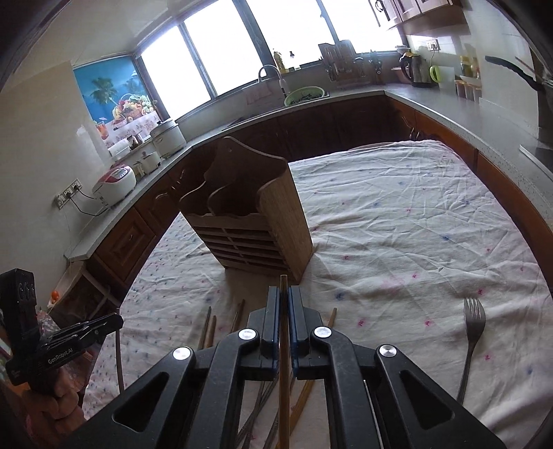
> Estimate depth: the surface at (122, 206). Roughly is fine.
About 93 cm
> What's the distance from my viewpoint to the surface at (367, 344)? Roughly is fine.
About 18 cm
> Say how far the surface at (247, 399) is from the surface at (432, 241). Roughly is fine.
About 30 cm
> Checking: how far is the surface at (247, 399) from my camera right now? Roughly is fine.
About 18 cm
> How far back from the lens is the surface at (119, 240)? Roughly is fine.
About 87 cm
> Of the two, the surface at (432, 241) and the surface at (115, 147), which is closest to the camera?
The surface at (432, 241)
> Can you estimate how far the surface at (119, 240) is from the surface at (122, 206)? Roughly is fine.
About 20 cm
